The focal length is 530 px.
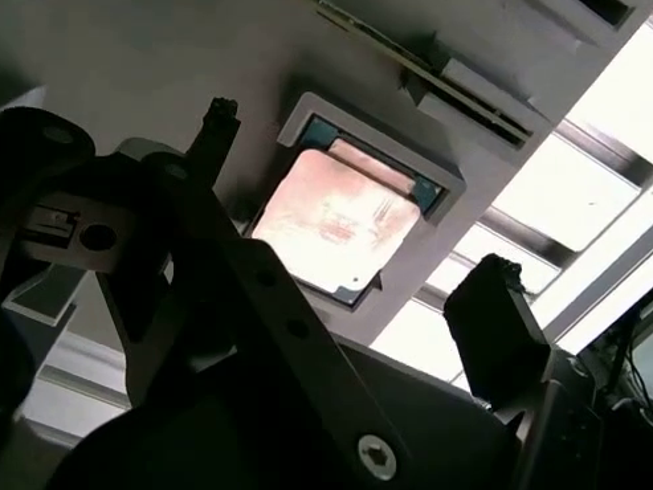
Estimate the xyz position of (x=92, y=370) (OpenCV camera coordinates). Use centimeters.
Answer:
(-10.3, 5.5, 23.0)

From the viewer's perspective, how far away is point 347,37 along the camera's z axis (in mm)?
149

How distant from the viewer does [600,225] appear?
7.54 inches

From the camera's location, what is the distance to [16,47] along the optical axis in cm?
14.9

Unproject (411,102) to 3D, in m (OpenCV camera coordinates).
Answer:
(0.026, -0.043, 0.159)

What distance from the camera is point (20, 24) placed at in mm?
146

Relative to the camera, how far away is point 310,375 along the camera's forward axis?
71 millimetres

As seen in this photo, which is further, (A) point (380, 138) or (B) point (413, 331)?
(B) point (413, 331)

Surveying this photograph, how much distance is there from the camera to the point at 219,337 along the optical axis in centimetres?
9.3

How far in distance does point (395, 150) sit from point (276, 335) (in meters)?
0.10

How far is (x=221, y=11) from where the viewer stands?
0.14m

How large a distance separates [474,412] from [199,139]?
84 millimetres

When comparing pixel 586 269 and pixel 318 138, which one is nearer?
pixel 318 138

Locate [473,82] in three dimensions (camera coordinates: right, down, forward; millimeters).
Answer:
(37, -41, 133)

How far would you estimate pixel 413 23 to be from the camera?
0.482ft

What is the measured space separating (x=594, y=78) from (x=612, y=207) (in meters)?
0.05

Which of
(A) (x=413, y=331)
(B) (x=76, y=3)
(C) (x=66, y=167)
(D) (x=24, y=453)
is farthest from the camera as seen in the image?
(A) (x=413, y=331)

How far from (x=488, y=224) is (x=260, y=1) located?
10.9 centimetres

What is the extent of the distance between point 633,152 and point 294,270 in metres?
0.12

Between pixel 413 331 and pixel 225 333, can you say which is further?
pixel 413 331

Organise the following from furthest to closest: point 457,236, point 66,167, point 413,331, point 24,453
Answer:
1. point 413,331
2. point 457,236
3. point 66,167
4. point 24,453

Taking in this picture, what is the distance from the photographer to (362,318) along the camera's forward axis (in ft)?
0.67

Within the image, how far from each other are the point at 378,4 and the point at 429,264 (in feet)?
0.29
